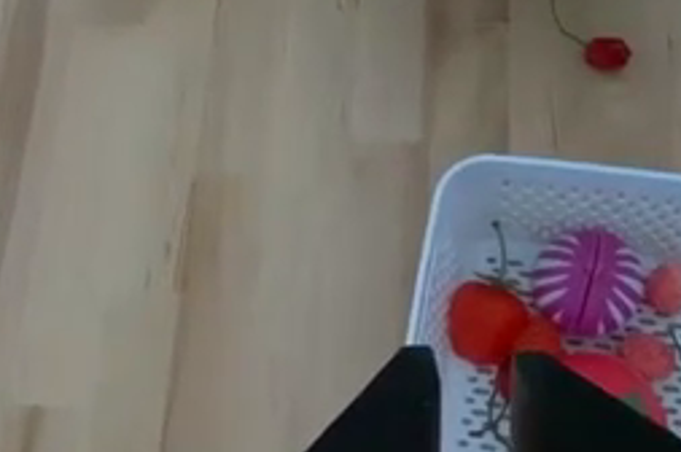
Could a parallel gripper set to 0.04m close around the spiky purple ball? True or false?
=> False.
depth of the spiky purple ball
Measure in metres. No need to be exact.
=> 0.43m.
